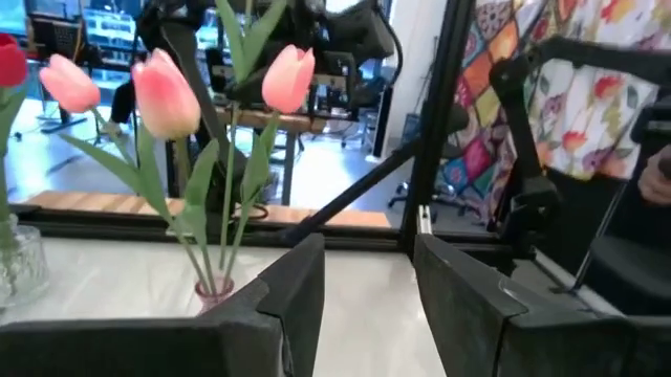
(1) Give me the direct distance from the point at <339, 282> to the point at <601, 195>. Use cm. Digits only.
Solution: 207.7
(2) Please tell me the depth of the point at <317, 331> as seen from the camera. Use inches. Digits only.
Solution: 3.5
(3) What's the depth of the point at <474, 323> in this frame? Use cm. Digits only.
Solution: 6.8
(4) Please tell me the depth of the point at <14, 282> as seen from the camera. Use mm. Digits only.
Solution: 420
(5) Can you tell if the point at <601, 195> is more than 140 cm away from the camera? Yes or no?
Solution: yes
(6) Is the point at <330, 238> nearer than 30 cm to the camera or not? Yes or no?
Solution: no
